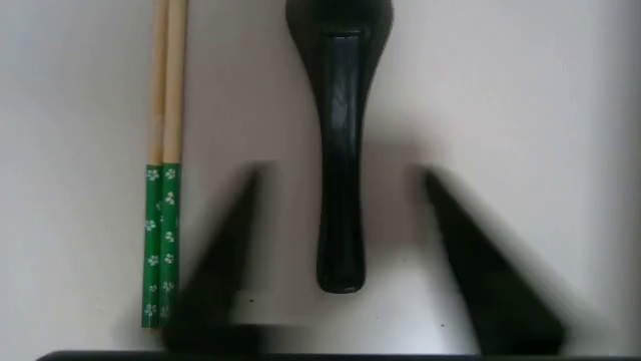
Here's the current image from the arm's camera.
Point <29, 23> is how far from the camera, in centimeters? The camera is 15.5 centimeters from point <29, 23>.
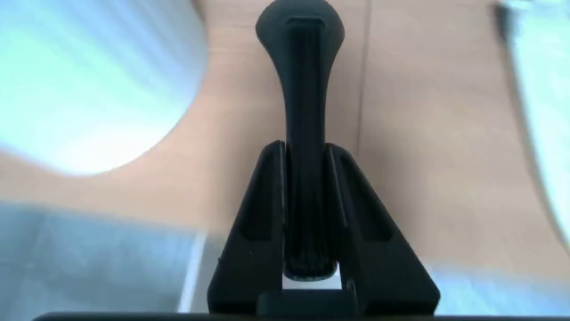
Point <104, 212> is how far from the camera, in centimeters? The camera is 22.3 centimeters from point <104, 212>.
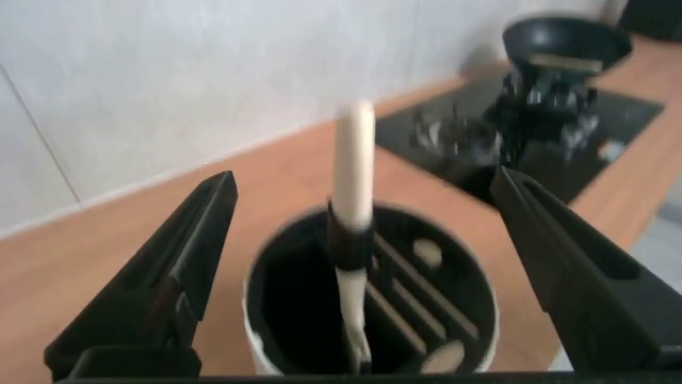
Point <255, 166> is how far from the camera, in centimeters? The camera is 66.4 centimeters from point <255, 166>.
